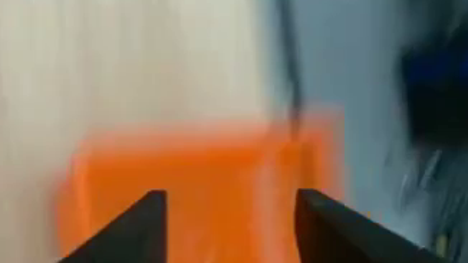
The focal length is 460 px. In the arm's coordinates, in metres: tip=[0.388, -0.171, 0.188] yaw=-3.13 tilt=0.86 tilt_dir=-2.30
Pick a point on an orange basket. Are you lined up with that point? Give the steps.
Orange basket: at (198, 224)
Where the gripper would land if lowered straight down: (21, 220)
Offset right in the image ≈ 0.109 m
Offset up in the image ≈ 0.000 m
Image right, in the arm's axes = (cos(yaw), sin(yaw)) = (cos(-3.13), sin(-3.13)) = (-1.000, -0.012)
Image up, in the arm's axes = (-sin(yaw), cos(yaw)) = (0.012, -1.000)
Move = offset right × image right + offset up × image up = 0.109 × (-1.000, -0.012) + 0.000 × (0.012, -1.000) = (-0.109, -0.001) m
Goal = tip + move = (0.388, -0.171) + (-0.109, -0.001) = (0.279, -0.172) m
Length of the move = √((-0.109)² + (-0.001)²) = 0.109 m
Lined up (within 0.02 m)? 0.109 ≥ 0.02, so no
